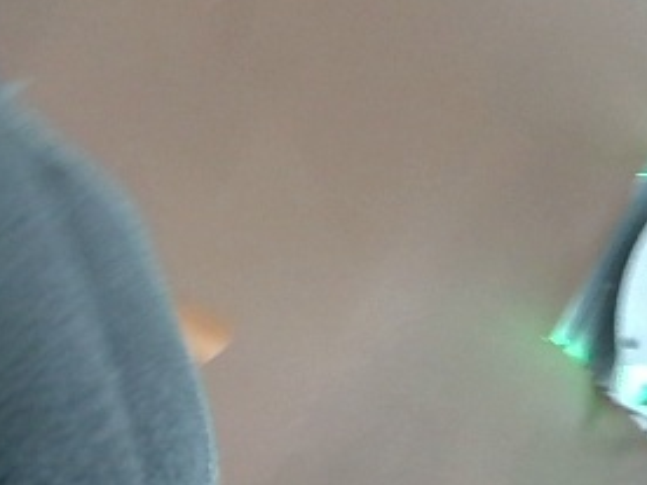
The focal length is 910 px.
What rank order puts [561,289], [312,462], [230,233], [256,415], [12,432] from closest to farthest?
1. [12,432]
2. [230,233]
3. [256,415]
4. [312,462]
5. [561,289]

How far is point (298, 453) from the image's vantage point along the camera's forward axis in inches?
18.26

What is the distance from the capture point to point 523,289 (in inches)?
22.06

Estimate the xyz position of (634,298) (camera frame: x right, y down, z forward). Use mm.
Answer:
(200, 37, 615)

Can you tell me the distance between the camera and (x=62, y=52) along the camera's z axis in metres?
0.337

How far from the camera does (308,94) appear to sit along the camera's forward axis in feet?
1.380

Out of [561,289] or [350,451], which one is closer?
[350,451]

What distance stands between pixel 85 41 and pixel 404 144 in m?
0.184

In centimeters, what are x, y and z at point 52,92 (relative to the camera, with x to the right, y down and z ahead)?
(-10.3, -5.7, 33.8)

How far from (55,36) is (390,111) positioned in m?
0.182

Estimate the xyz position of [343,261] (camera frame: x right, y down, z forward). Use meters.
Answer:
(0.009, 0.009, 0.457)

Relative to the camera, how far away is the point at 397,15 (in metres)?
0.448

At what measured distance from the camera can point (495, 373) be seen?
56.0cm

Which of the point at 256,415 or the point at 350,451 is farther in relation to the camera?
the point at 350,451

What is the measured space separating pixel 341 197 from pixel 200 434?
1.008 ft

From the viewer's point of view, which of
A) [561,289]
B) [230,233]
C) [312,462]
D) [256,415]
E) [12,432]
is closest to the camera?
[12,432]

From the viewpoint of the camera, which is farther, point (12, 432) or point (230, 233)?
point (230, 233)

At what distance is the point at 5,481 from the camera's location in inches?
4.56

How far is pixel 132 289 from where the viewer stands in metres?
0.157

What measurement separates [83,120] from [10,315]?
230 mm

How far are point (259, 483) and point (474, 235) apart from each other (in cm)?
18.3

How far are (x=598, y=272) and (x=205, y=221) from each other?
1.032 feet

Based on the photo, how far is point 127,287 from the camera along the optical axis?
15.7 cm
